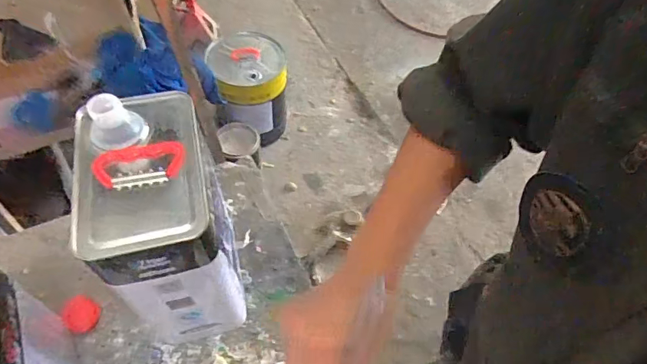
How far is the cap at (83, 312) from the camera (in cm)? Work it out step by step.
Edge pixels: (61, 314), (101, 314)
Physical span ~ 5.0 cm
Apparent span = 101 - 61 = 40 px
Focal length ~ 460 px
Depth = focal length * physical span / apparent span = 460 * 5.0 / 40 = 57.5 cm
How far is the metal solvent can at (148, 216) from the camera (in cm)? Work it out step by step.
Edge pixels: (128, 97), (173, 342)
Physical span ~ 27.3 cm
Apparent span = sqrt((173 - 128)**2 + (342 - 97)**2) = 249 px
Depth = focal length * physical span / apparent span = 460 * 27.3 / 249 = 50.4 cm
